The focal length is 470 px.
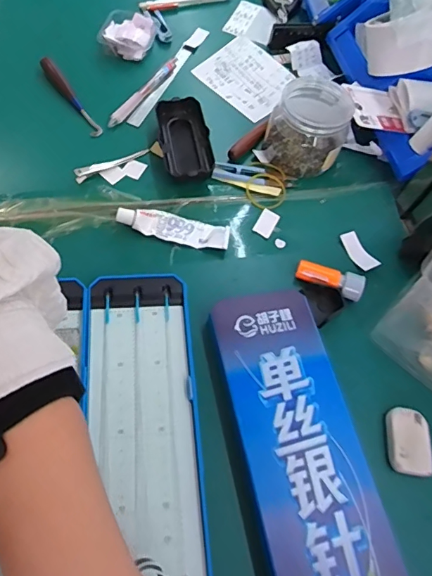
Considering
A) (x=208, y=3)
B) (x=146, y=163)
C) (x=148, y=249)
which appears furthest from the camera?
(x=208, y=3)

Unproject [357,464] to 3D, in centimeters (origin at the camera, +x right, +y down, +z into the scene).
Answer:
(10.3, 12.8, 37.6)

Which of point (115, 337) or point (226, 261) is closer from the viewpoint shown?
point (115, 337)

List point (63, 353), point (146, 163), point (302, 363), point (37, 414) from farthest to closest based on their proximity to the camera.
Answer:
point (146, 163) > point (302, 363) > point (63, 353) > point (37, 414)

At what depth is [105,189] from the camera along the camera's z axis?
0.471 meters

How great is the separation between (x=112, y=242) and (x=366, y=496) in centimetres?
29.0

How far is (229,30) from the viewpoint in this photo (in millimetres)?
620

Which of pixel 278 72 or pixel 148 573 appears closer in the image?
pixel 148 573

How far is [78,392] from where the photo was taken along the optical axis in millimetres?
283

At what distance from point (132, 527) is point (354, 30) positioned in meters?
0.606

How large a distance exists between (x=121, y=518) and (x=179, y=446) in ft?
0.204

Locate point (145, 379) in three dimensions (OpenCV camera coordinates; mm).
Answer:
(-59, 73, 392)

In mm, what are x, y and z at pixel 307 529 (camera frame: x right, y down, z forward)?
(60, 161, 348)

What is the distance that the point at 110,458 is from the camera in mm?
367

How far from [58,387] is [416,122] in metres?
0.447

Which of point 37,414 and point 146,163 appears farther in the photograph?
point 146,163

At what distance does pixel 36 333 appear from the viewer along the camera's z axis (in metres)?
0.275

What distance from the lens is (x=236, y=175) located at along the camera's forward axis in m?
0.499

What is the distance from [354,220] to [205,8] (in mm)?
401

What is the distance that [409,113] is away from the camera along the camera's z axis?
1.644ft

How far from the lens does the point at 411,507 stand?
40.3cm

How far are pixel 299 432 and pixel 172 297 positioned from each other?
14.9cm

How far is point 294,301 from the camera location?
1.388 ft
